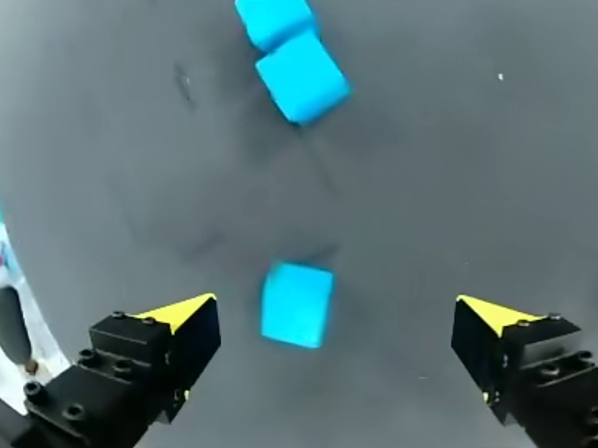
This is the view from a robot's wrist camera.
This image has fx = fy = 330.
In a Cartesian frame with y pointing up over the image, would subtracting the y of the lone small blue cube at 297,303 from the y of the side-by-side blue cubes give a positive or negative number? positive
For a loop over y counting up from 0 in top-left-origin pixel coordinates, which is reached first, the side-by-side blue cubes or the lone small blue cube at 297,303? the side-by-side blue cubes
